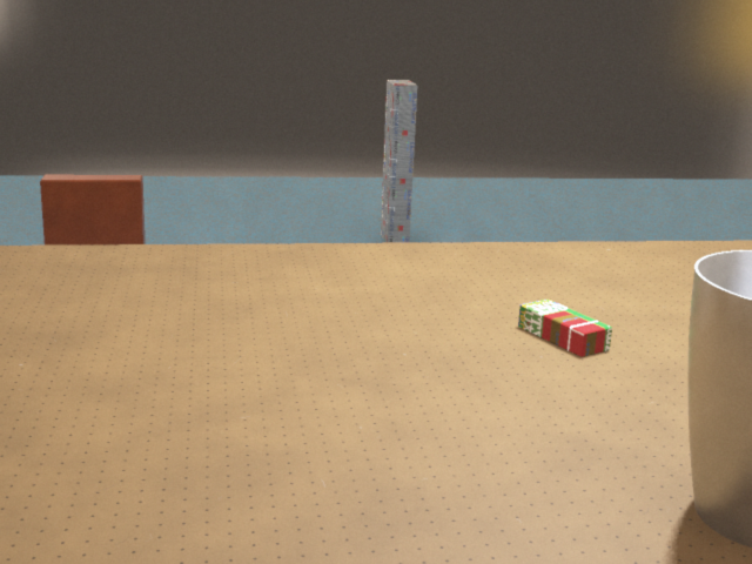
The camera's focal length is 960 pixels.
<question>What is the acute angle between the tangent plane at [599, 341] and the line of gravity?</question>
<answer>0°</answer>
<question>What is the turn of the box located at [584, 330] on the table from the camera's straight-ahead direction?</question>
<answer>33°</answer>
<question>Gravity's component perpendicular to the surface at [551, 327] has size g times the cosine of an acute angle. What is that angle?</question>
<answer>89°</answer>
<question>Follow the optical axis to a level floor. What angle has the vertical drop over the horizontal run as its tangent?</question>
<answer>18°</answer>
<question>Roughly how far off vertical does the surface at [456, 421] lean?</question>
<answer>90°</answer>
